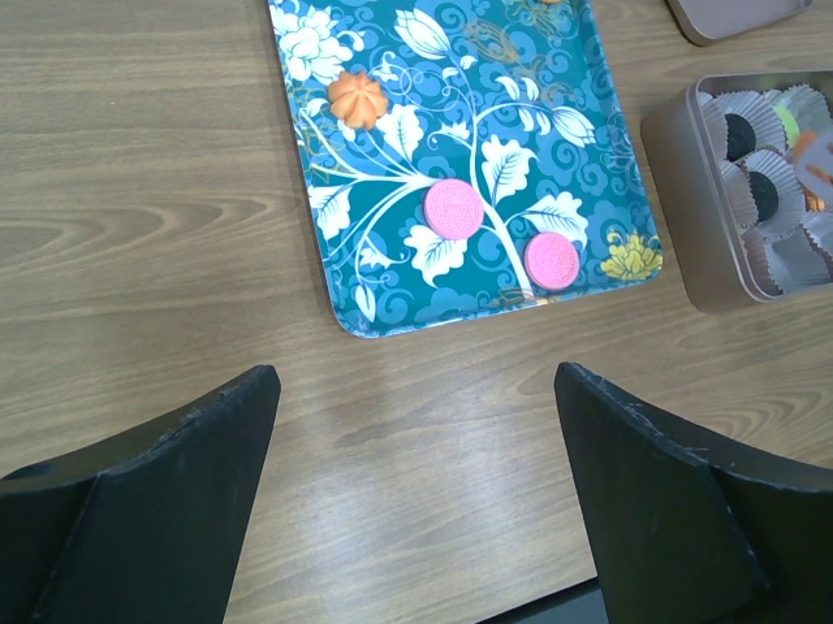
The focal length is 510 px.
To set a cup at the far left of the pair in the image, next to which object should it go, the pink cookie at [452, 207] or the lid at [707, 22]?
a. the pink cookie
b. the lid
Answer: a
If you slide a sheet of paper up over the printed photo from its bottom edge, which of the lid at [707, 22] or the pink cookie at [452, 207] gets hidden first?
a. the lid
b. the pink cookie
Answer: b
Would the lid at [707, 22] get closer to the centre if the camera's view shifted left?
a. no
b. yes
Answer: a
